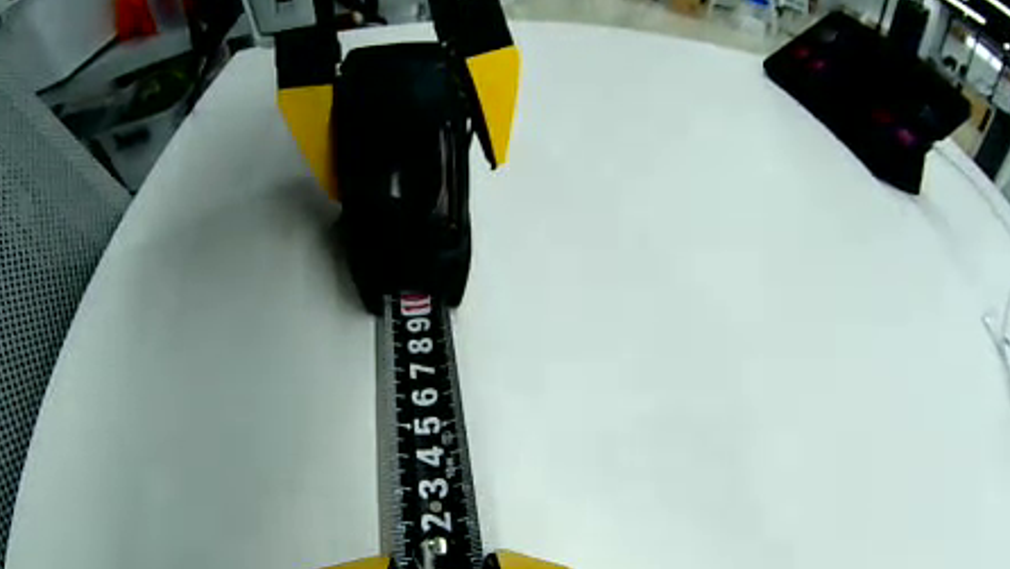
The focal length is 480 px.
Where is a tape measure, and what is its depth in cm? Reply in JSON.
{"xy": [429, 502], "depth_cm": 12.5}
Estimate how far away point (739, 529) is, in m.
0.122
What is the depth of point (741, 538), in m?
0.120
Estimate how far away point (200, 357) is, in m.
0.170
